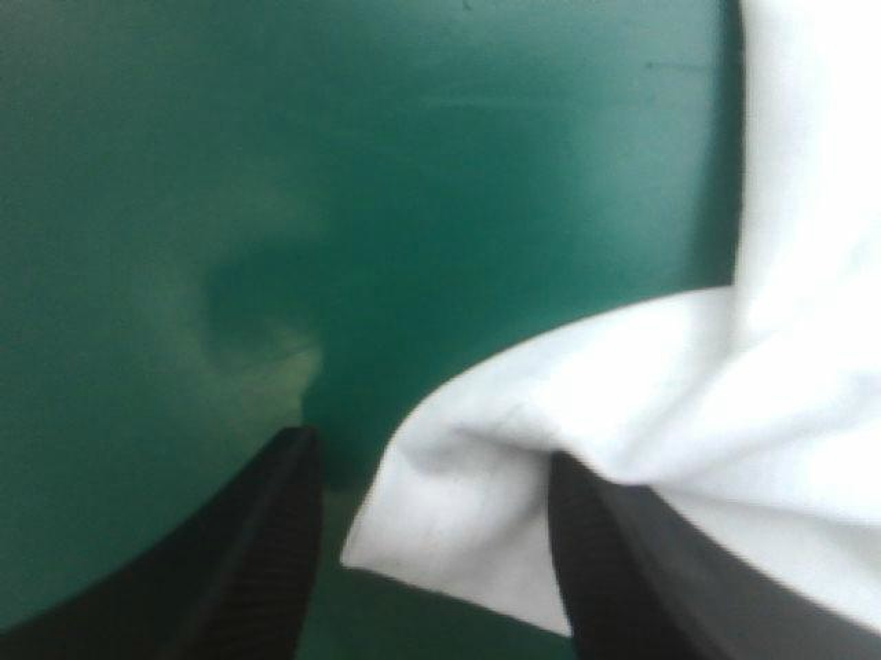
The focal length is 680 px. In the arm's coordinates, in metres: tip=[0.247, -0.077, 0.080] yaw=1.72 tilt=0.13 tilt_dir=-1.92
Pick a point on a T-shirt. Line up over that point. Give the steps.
T-shirt: at (482, 502)
Spot straight below the gripper: (444, 469)
Error right in the image: about 0.006 m
Error up in the image: about -0.007 m
Image right, in the arm's axes = (cos(yaw), sin(yaw)) = (cos(1.72), sin(1.72)) = (-0.149, 0.989)
Image up, in the arm's axes = (-sin(yaw), cos(yaw)) = (-0.989, -0.149)
Move = error right * image right + error up * image up = 0.006 * (-0.149, 0.989) + (-0.007) * (-0.989, -0.149) = (0.006, 0.007) m
Target = tip + move = (0.247, -0.077) + (0.006, 0.007) = (0.253, -0.070) m
Distance to move = sqrt(0.006^2 + 0.007^2) = 0.009 m
Already lined up (within 0.02 m)? 0.009 < 0.02, so yes
